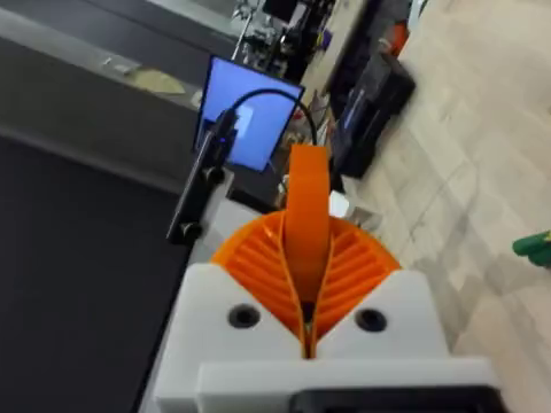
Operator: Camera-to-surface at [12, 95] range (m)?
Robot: That's 3.25 m.
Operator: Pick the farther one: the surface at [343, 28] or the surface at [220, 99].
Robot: The surface at [343, 28] is the more distant one.
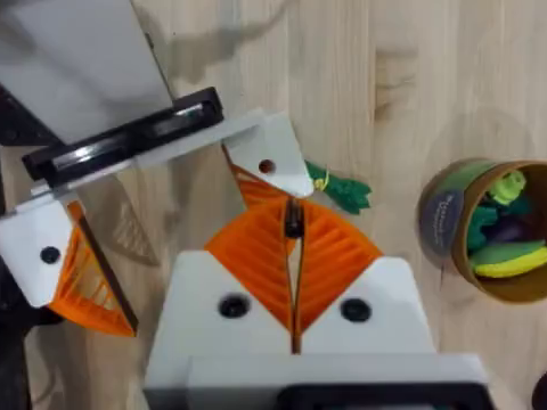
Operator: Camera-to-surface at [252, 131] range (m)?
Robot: That's 0.24 m.
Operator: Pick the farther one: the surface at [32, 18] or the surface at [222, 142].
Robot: The surface at [222, 142] is the more distant one.
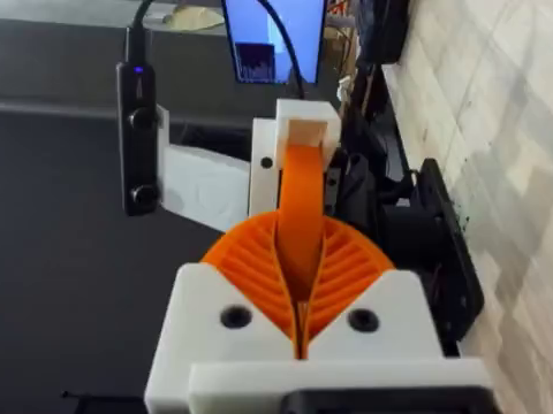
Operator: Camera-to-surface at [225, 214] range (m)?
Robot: That's 0.32 m.
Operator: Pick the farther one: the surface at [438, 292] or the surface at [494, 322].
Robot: The surface at [438, 292] is the more distant one.
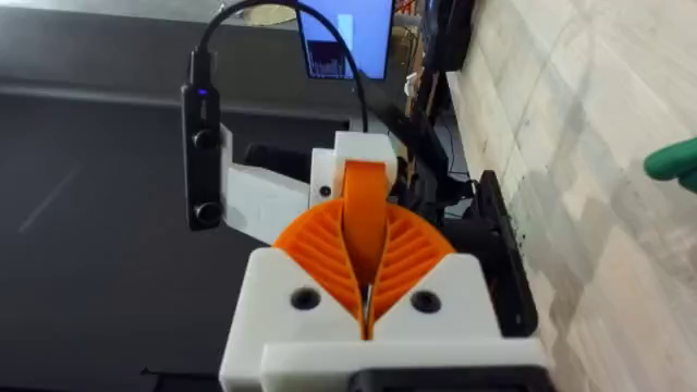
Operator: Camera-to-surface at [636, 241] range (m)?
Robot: That's 0.23 m.
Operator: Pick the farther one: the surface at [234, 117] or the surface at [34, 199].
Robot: The surface at [234, 117] is the more distant one.
